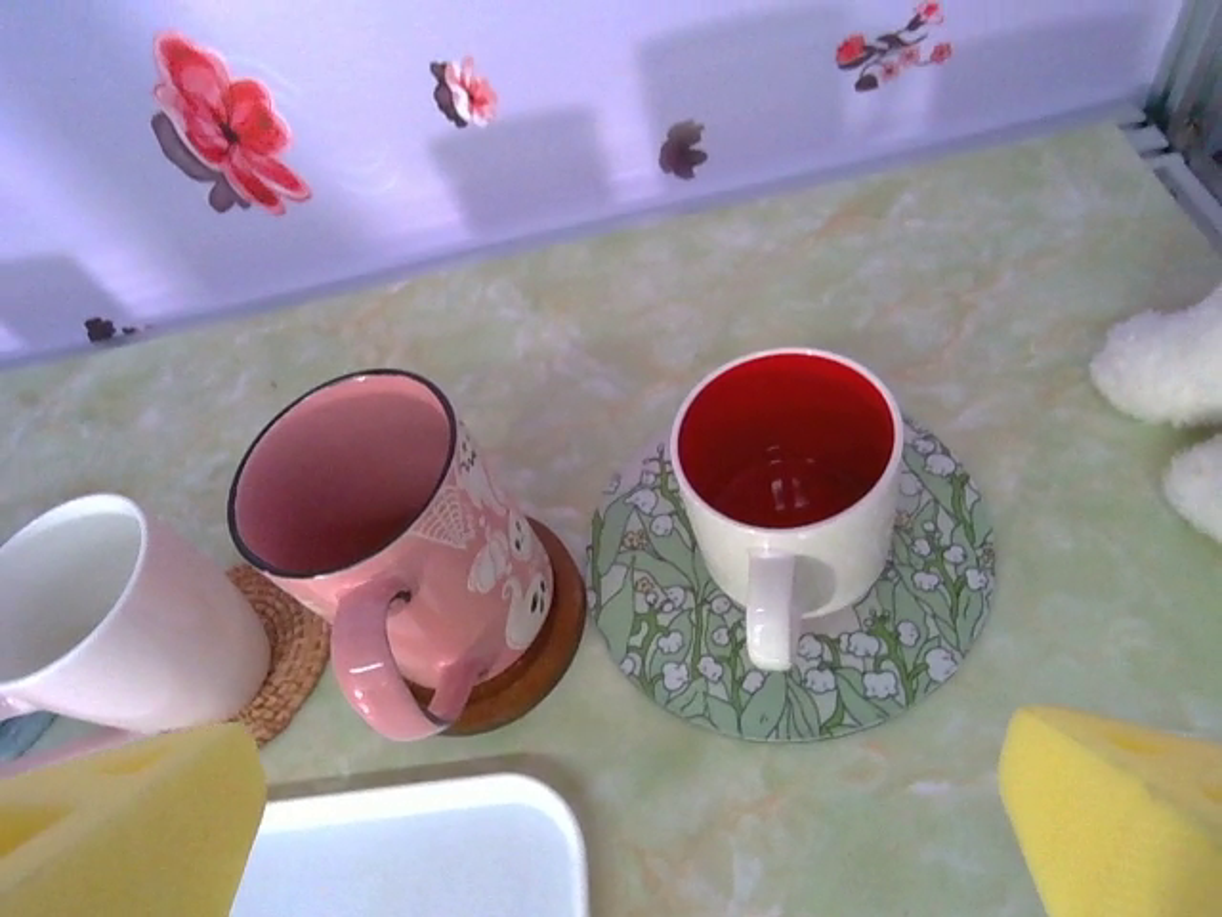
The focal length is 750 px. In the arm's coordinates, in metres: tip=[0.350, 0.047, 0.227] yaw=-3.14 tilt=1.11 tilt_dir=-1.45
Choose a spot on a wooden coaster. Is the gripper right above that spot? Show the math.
Wooden coaster: at (531, 660)
Going straight down, the gripper lands: below the picture
Offset right in the picture ≈ -0.091 m
Offset up in the picture ≈ 0.103 m
Picture right, in the arm's axes = (cos(yaw), sin(yaw)) = (cos(-3.14), sin(-3.14)) = (-1.000, -0.002)
Picture up, in the arm's axes = (-sin(yaw), cos(yaw)) = (0.002, -1.000)
Move = offset right × picture right + offset up × picture up = -0.091 × (-1.000, -0.002) + 0.103 × (0.002, -1.000) = (0.091, -0.103) m
Goal = tip + move = (0.350, 0.047) + (0.091, -0.103) = (0.441, -0.056) m
Length of the move = √(0.091² + (-0.103)²) = 0.137 m
Lined up (within 0.02 m)? 0.137 ≥ 0.02, so no
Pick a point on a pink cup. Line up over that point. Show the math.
Pink cup: at (373, 505)
Going straight down, the gripper lands: below the picture
Offset right in the picture ≈ -0.139 m
Offset up in the picture ≈ 0.147 m
Picture right, in the arm's axes = (cos(yaw), sin(yaw)) = (cos(-3.14), sin(-3.14)) = (-1.000, -0.002)
Picture up, in the arm's axes = (-sin(yaw), cos(yaw)) = (0.002, -1.000)
Move = offset right × picture right + offset up × picture up = -0.139 × (-1.000, -0.002) + 0.147 × (0.002, -1.000) = (0.139, -0.147) m
Goal = tip + move = (0.350, 0.047) + (0.139, -0.147) = (0.489, -0.100) m
Length of the move = √(0.139² + (-0.147)²) = 0.202 m
Already lined up (within 0.02 m)? 0.202 ≥ 0.02, so no
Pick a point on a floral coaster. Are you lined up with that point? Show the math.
Floral coaster: at (898, 619)
Going straight down, the gripper lands: below the picture
Offset right in the picture ≈ 0.064 m
Offset up in the picture ≈ 0.108 m
Picture right, in the arm's axes = (cos(yaw), sin(yaw)) = (cos(-3.14), sin(-3.14)) = (-1.000, -0.002)
Picture up, in the arm's axes = (-sin(yaw), cos(yaw)) = (0.002, -1.000)
Move = offset right × picture right + offset up × picture up = 0.064 × (-1.000, -0.002) + 0.108 × (0.002, -1.000) = (-0.064, -0.108) m
Goal = tip + move = (0.350, 0.047) + (-0.064, -0.108) = (0.286, -0.061) m
Length of the move = √((-0.064)² + (-0.108)²) = 0.126 m
Lined up (within 0.02 m)? 0.126 ≥ 0.02, so no
